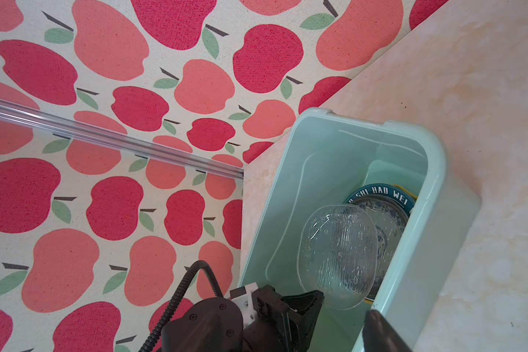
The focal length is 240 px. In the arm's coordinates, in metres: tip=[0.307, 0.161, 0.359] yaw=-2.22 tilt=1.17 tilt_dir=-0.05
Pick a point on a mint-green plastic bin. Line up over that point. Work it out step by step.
Mint-green plastic bin: pixel (342, 153)
Spot straight below the gripper: (521, 301)
Error right in the picture ~ -0.172 m
Error up in the picture ~ 0.233 m
Picture right, in the arm's axes = (cos(yaw), sin(yaw)) = (cos(-2.22), sin(-2.22)) = (-0.605, -0.797)
Picture up, in the arm's axes = (-sin(yaw), cos(yaw)) = (0.797, -0.605)
Move = error right * picture right + error up * picture up = -0.172 * (-0.605, -0.797) + 0.233 * (0.797, -0.605) = (0.290, -0.004) m
New position = tip + move = (0.307, 0.161) + (0.290, -0.004) = (0.597, 0.157) m
Length of the move = sqrt(0.290**2 + (-0.004)**2) = 0.290 m
Lined up already (within 0.02 m)? 0.290 >= 0.02, so no
